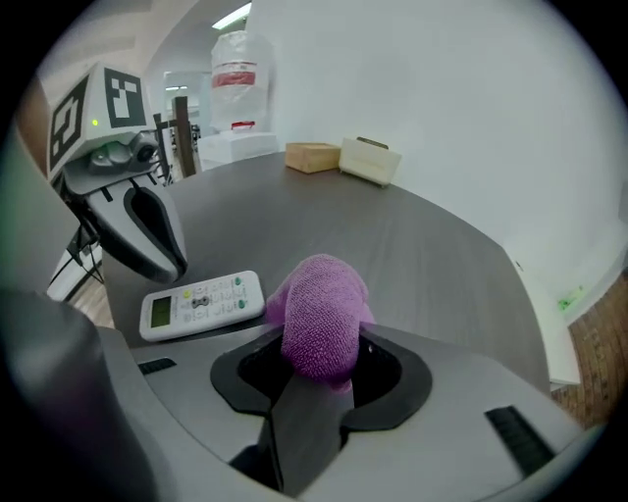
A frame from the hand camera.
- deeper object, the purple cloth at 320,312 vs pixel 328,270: Pixel 328,270.
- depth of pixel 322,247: 220 mm.
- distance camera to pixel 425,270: 222 mm.
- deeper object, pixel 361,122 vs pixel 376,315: Pixel 361,122.
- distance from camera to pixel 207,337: 107 mm.
